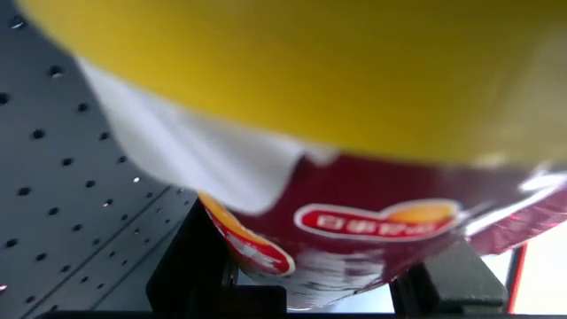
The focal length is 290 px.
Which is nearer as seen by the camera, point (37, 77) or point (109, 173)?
point (37, 77)

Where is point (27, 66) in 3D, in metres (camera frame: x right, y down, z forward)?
(-0.115, -0.044, 0.130)

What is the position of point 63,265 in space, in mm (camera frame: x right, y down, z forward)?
(-151, 67, 198)

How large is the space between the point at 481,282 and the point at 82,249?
0.234m

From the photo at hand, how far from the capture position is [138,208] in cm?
23.3

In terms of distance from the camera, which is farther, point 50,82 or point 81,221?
point 81,221

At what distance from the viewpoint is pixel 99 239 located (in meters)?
0.215

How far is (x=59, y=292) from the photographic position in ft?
0.675

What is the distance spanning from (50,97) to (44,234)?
0.281 ft

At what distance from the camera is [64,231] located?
18.6cm

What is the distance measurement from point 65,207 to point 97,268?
0.235 ft

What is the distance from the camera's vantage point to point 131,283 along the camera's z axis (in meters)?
0.257

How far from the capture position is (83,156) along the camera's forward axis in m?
0.173

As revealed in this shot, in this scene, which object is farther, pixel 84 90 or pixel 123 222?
pixel 123 222

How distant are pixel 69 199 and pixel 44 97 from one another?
67mm

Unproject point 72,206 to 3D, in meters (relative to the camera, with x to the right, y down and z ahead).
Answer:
(-0.133, 0.026, 0.183)

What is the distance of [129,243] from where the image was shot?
242mm

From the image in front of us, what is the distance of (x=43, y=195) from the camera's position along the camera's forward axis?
164 mm

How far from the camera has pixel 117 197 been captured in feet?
0.688

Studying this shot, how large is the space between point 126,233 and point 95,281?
42 millimetres

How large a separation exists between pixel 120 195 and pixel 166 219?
64 mm
